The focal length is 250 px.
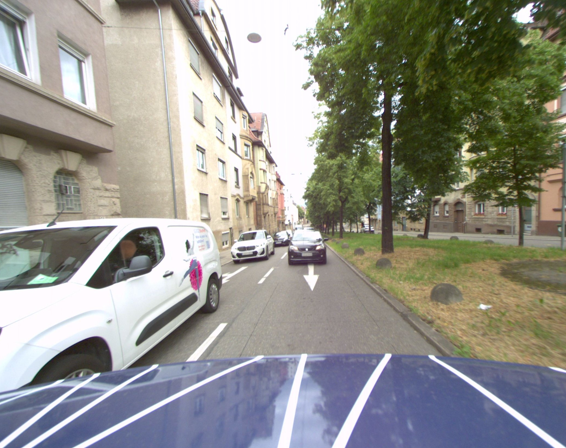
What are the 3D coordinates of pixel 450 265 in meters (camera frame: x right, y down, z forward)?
(4.65, 1.16, 6.46)

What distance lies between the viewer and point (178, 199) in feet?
47.9

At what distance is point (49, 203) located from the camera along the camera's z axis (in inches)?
288

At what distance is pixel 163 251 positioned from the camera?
3.56 metres

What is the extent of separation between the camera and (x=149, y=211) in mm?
14866

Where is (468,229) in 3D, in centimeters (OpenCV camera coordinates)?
(2109, 57, 2630)

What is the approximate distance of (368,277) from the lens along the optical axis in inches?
274

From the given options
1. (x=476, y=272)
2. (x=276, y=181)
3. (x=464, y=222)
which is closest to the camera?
(x=476, y=272)

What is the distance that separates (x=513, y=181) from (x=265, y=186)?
31.9 metres

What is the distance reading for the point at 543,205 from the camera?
1734cm

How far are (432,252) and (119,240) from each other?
10295 mm

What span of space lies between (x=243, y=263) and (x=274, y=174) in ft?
125

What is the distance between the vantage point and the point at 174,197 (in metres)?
14.6

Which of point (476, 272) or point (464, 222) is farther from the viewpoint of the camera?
point (464, 222)

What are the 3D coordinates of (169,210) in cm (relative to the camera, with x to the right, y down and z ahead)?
(-631, -74, 1473)

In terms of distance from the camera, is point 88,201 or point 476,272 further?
point 88,201

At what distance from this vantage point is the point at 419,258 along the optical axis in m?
8.41

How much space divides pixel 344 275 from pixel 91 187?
8.67 m

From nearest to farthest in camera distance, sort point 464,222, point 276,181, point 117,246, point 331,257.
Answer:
point 117,246 → point 331,257 → point 464,222 → point 276,181

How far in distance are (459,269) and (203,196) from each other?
1535 cm

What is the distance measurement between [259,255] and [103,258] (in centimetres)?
994

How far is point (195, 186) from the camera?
1596 cm
